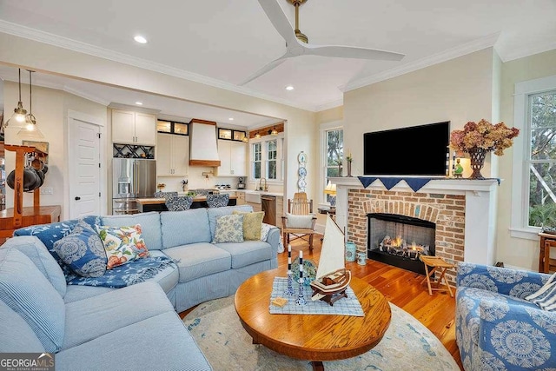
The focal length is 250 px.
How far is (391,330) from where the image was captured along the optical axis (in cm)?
215

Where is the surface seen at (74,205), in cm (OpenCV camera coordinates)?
(-363, 36, 443)

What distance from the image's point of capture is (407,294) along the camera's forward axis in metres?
2.85

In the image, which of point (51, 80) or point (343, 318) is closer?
point (343, 318)

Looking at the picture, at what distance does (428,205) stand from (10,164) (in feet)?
20.2

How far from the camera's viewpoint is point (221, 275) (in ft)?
8.77

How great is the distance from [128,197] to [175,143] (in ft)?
5.76

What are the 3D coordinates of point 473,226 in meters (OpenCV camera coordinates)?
(2.24, 0.47, 2.83)

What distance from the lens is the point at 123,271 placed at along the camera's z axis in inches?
84.6

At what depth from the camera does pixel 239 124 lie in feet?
24.0

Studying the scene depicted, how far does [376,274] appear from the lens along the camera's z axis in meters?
3.37

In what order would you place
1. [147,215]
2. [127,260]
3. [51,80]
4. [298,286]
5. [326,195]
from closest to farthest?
[298,286], [127,260], [147,215], [51,80], [326,195]

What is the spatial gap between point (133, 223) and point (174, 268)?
81cm

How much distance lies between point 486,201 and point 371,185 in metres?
1.35

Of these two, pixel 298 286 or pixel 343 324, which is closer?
pixel 343 324

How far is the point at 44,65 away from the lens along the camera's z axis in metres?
2.72

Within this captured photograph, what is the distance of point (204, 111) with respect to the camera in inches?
229

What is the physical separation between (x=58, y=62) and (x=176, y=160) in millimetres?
3707

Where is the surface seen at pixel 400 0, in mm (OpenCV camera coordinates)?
(1068, -1619, 2172)

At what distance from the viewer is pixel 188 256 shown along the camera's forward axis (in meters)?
2.59

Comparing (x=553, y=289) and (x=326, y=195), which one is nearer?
(x=553, y=289)

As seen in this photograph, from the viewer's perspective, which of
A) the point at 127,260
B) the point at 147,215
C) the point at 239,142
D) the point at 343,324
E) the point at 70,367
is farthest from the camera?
the point at 239,142

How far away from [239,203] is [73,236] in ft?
17.8
